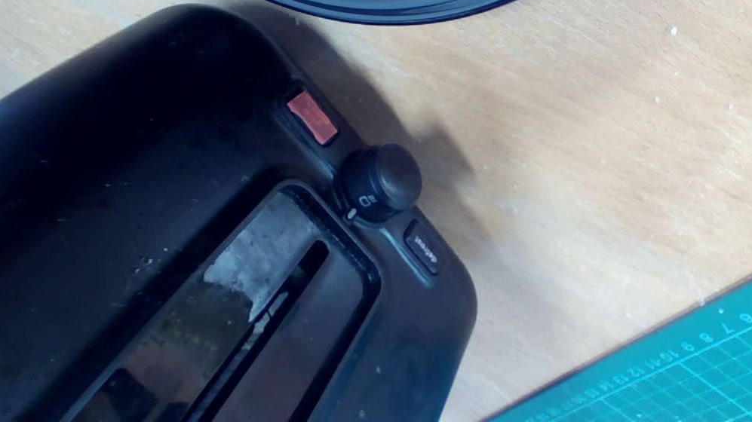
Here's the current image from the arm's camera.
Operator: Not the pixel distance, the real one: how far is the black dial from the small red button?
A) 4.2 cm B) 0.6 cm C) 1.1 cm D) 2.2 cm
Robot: A
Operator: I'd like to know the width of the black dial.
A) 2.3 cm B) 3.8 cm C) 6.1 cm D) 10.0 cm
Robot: B
